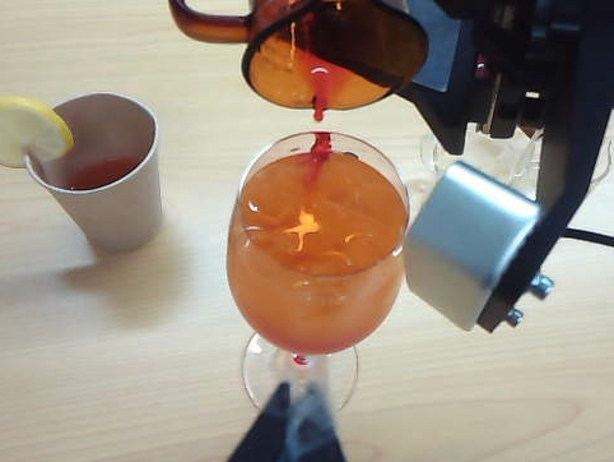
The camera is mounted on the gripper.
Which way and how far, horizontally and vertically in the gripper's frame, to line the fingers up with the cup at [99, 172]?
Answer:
The in-plane displacement from the gripper axis to the cup at [99, 172] amounts to 0.169 m left and 0.114 m down.
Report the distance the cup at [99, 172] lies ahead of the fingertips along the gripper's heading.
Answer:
To be level with the cup at [99, 172], the gripper must still advance 0.287 m.
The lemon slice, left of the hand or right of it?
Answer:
The lemon slice is positioned to the gripper's left.
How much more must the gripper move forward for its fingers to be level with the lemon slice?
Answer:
Counting only the direction the gripper points, the lemon slice is ahead of the jaw tips by 0.233 m.
